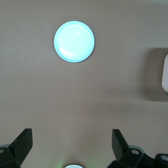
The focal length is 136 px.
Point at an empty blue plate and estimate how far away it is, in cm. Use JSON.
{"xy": [74, 41], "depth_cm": 63.2}
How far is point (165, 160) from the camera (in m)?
0.09
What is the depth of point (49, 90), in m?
0.67
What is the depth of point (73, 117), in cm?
68.8
